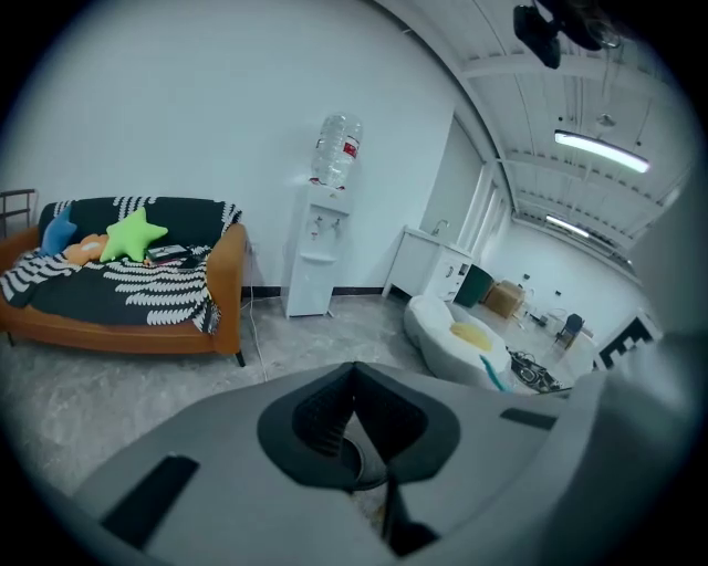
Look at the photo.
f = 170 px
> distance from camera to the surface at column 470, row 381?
74.0 cm
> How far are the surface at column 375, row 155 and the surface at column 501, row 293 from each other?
340.3 cm
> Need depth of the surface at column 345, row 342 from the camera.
100.3 cm
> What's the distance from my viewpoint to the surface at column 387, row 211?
138.8 cm
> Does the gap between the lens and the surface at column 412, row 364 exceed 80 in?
no
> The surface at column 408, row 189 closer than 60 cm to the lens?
no
